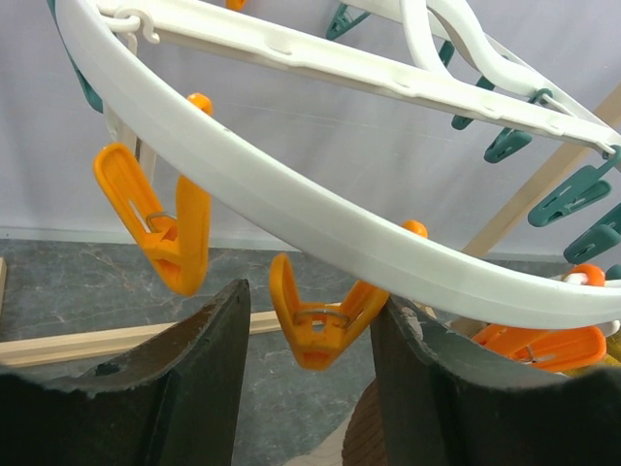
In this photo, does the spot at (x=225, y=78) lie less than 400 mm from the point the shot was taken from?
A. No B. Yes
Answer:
A
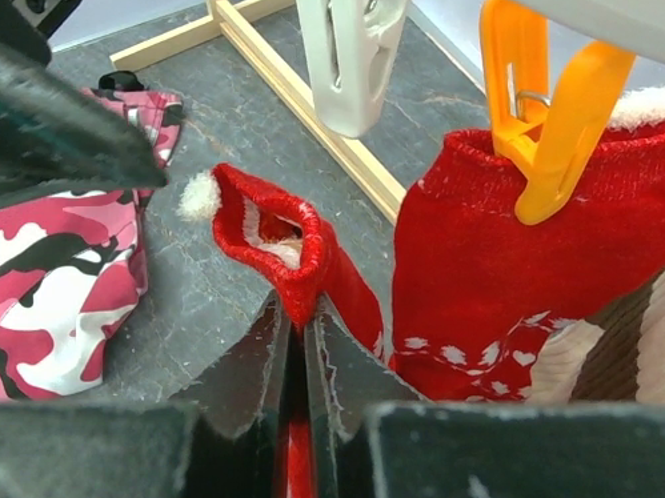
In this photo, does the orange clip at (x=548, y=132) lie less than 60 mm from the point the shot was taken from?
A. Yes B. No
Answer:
B
